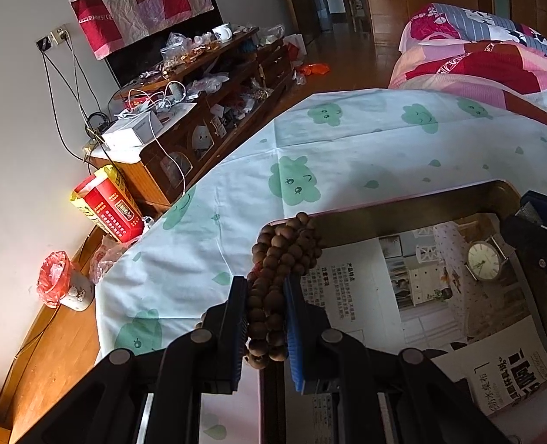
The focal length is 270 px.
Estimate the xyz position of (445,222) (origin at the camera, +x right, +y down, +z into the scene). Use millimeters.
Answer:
(143, 2, 189)

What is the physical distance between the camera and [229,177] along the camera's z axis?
0.280 m

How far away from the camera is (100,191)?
3.195 feet

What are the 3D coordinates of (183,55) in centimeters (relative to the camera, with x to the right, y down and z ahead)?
(-42.5, -80.0, 104.7)

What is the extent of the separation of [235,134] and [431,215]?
4.319ft

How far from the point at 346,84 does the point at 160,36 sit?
1346mm

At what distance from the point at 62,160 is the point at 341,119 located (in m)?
1.263

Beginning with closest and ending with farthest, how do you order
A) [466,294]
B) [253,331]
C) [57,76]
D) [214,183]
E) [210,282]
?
[253,331]
[466,294]
[210,282]
[214,183]
[57,76]

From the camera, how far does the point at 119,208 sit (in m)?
1.053

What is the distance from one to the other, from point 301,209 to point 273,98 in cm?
162.6

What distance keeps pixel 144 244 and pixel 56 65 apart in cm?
122.5

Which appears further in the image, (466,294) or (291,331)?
(466,294)

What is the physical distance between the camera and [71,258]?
1089 millimetres

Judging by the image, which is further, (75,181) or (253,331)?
(75,181)

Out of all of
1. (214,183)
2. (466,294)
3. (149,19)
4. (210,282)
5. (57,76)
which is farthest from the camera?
(149,19)

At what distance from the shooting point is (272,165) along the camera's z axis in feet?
0.908

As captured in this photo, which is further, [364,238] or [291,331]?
[364,238]

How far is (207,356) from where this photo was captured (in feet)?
0.222

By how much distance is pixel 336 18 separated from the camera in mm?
3605

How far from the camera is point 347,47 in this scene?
2.517m

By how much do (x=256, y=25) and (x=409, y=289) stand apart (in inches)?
97.35

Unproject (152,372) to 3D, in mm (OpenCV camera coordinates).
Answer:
(-34, 43, 61)

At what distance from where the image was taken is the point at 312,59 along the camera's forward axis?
2318 millimetres
